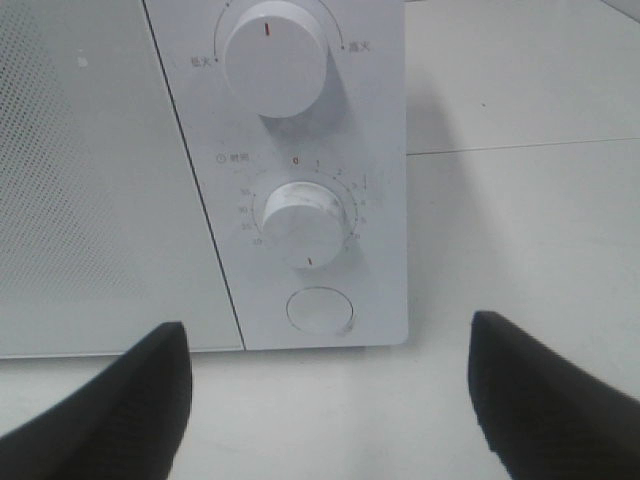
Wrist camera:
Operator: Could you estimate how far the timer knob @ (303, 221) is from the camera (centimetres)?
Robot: 21.2 cm
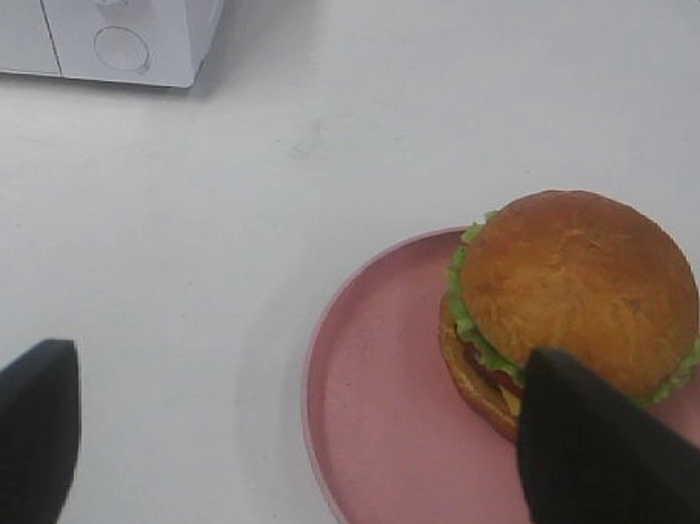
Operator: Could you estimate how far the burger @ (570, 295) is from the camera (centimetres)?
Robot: 32.5 cm
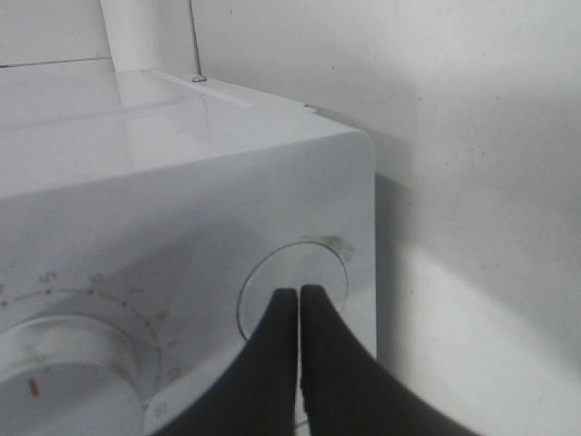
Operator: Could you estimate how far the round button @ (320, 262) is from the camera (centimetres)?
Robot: 12.9 cm
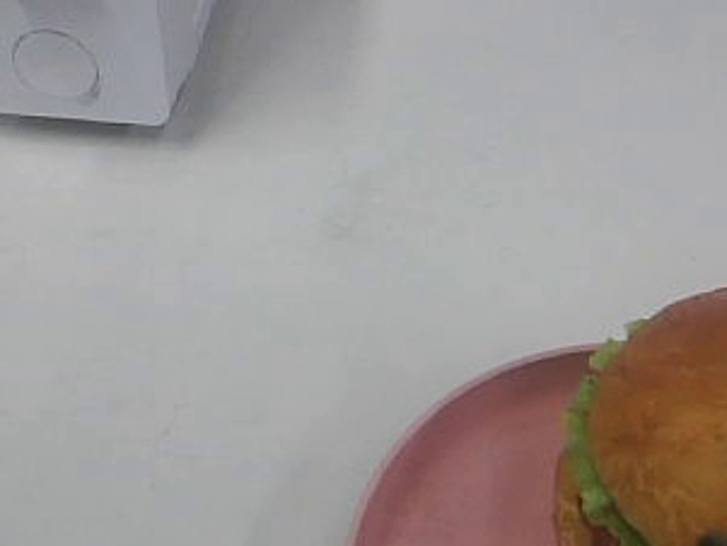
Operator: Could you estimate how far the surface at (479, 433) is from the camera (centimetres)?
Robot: 42.4 cm
